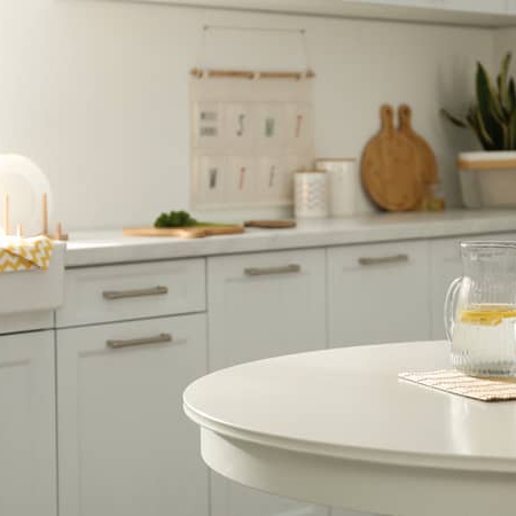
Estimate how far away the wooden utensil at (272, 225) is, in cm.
371.0
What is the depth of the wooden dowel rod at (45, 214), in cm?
325.1
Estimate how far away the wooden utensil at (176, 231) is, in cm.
339.6
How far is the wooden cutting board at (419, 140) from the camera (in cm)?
477.7
